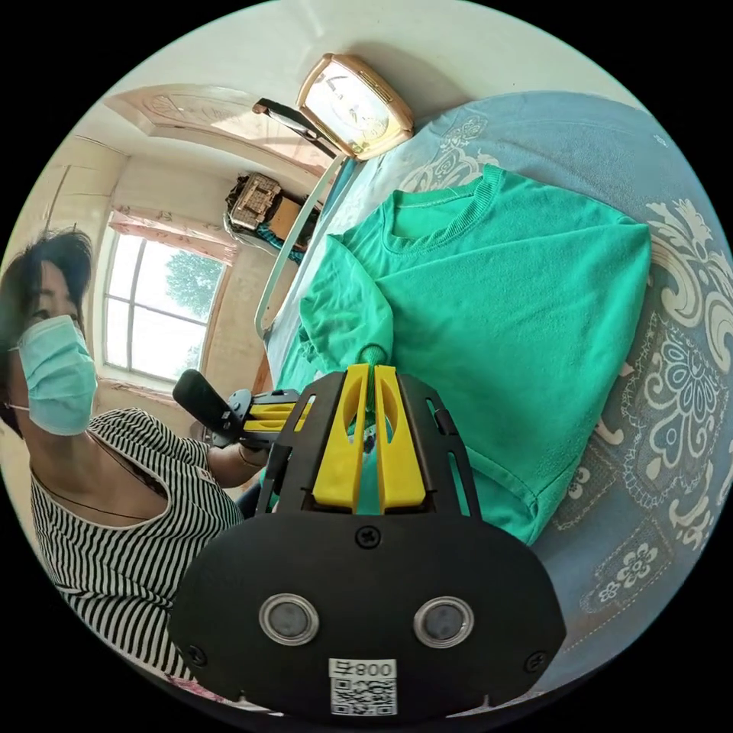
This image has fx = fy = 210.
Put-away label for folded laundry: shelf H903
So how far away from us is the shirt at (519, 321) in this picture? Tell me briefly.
Around 0.14 metres.
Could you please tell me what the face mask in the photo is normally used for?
It is normally worn over the nose and mouth to help limit the spread of germs or to keep out dust.
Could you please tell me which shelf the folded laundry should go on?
Shelf H903
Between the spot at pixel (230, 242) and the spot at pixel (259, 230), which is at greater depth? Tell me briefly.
Looks like the spot at pixel (230, 242).
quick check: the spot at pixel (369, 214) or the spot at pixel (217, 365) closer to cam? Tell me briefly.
Should be the spot at pixel (369, 214).
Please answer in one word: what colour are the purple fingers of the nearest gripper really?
Yellow
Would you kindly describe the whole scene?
A black gripper with yellow fingers is holding part of a green long-sleeved top spread out on a bed with a blue and white patterned cover. To the left, a person in a striped top and a face mask is beside the bed, with a second gripper near their hand. Behind them is a bright window in a room with pale walls.
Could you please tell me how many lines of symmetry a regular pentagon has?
A regular pentagon has five lines of symmetry.
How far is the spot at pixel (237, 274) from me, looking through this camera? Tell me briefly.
The camera is 2.32 metres from the spot at pixel (237, 274).
